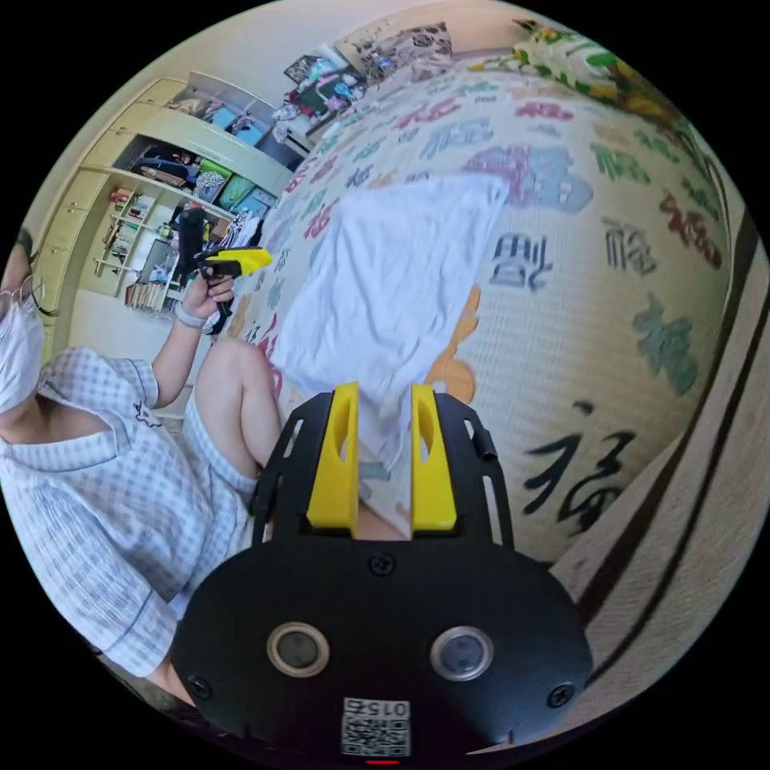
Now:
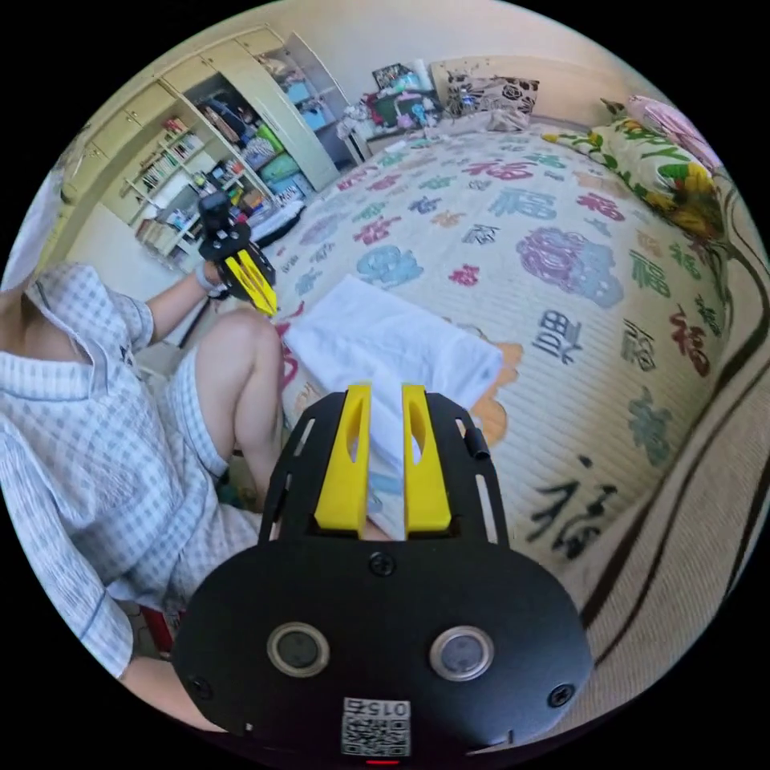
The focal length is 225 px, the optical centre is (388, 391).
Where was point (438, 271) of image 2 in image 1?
[380, 237]
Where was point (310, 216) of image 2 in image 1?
[268, 228]
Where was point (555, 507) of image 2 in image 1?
[554, 469]
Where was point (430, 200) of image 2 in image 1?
[363, 170]
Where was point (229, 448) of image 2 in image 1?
[251, 465]
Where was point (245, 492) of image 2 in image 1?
hidden
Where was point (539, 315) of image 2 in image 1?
[492, 245]
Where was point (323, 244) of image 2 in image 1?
[281, 251]
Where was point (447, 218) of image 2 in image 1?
[381, 181]
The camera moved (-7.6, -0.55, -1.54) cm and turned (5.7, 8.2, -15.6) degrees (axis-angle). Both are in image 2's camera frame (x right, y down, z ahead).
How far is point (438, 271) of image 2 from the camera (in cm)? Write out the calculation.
In image 1: (380, 237)
Lens distortion: too large to triangulate
Depth ≈ 31.9 cm
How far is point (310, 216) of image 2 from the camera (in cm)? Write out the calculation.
In image 1: (268, 228)
Lens distortion: too large to triangulate
Depth ≈ 65.4 cm
